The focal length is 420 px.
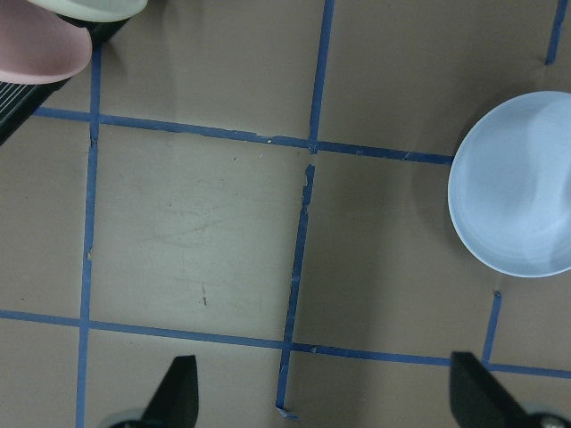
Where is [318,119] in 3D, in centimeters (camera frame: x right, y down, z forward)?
(2.8, -10.2, 45.4)

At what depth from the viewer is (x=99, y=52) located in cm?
43.7

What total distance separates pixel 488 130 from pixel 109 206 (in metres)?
0.429

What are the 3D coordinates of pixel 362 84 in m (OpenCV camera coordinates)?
(0.075, -0.138, 0.447)

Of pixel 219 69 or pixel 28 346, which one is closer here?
pixel 219 69

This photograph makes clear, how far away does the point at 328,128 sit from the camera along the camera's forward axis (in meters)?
0.456

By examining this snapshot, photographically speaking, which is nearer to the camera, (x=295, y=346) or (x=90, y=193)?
(x=90, y=193)

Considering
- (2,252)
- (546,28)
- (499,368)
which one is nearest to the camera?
(546,28)

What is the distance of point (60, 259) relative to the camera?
486 mm

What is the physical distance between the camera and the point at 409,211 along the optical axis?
477mm

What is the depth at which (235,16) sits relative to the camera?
0.431 m

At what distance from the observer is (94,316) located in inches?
19.72

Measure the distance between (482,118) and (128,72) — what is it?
37.5 centimetres

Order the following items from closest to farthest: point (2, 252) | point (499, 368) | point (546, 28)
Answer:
point (546, 28), point (2, 252), point (499, 368)

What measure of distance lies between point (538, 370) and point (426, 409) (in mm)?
147

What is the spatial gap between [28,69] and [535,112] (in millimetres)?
485

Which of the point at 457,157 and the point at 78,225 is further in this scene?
the point at 78,225

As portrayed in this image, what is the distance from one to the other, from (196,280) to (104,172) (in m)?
0.160

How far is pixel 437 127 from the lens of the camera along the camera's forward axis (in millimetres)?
457

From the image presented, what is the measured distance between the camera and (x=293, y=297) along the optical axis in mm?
497

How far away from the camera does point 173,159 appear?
0.462 m

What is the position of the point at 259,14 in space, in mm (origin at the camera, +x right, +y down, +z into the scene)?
(-35, -205, 431)

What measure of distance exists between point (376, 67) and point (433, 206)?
0.547 feet
